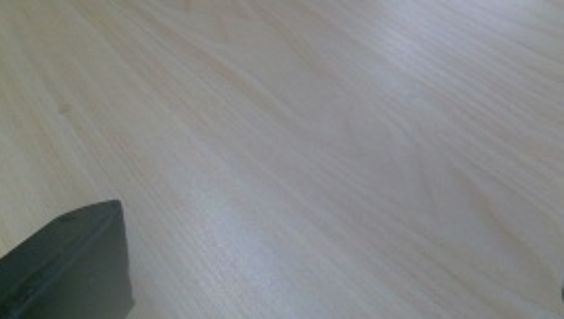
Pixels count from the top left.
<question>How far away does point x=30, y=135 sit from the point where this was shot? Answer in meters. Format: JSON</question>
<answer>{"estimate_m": 0.210}</answer>
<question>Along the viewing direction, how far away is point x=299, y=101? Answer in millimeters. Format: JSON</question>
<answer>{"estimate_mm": 218}</answer>
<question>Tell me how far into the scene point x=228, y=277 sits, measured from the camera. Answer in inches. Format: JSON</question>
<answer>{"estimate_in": 6.3}</answer>
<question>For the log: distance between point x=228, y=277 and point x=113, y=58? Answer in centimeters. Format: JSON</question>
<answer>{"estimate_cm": 14.4}</answer>
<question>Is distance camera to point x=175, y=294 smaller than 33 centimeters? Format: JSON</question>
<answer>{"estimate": true}</answer>
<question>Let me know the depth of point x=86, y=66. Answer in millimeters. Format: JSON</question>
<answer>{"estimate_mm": 242}</answer>
